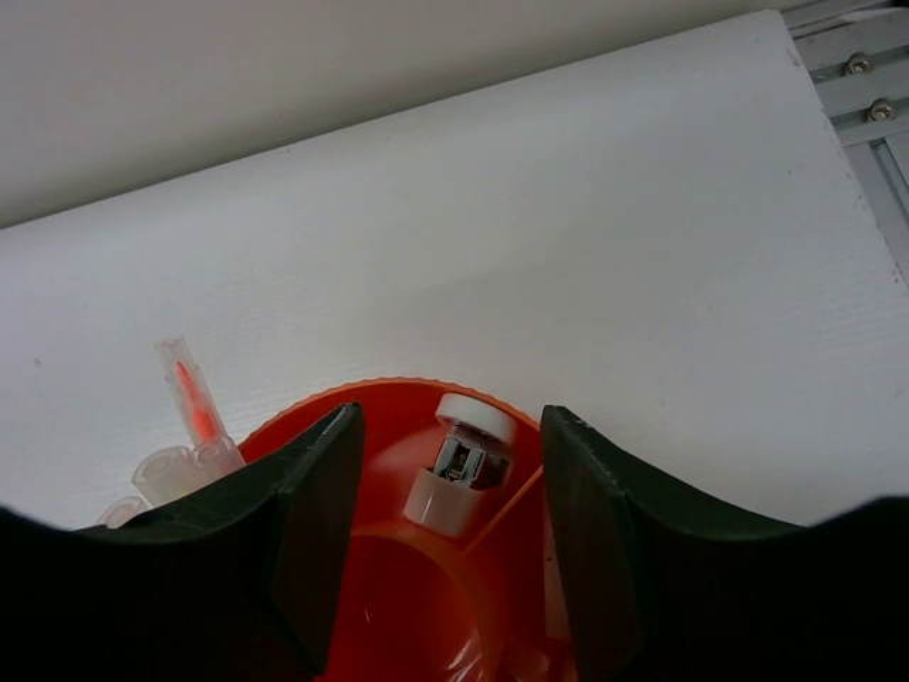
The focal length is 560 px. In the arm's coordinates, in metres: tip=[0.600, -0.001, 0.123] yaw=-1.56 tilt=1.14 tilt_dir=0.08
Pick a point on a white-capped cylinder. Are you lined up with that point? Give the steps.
White-capped cylinder: at (165, 476)
Spot straight below the gripper: (462, 428)
Error right in the picture ≈ -0.076 m
Error up in the picture ≈ -0.016 m
Picture right, in the arm's axes = (cos(yaw), sin(yaw)) = (cos(-1.56), sin(-1.56)) = (0.011, -1.000)
Picture up, in the arm's axes = (-sin(yaw), cos(yaw)) = (1.000, 0.011)
Move = error right × picture right + error up × picture up = -0.076 × (0.011, -1.000) + (-0.016) × (1.000, 0.011) = (-0.017, 0.076) m
Goal = tip + move = (0.600, -0.001) + (-0.017, 0.076) = (0.583, 0.075) m
Distance to move = √((-0.017)² + 0.076²) = 0.078 m
Lined up (within 0.02 m)? 0.078 ≥ 0.02, so no
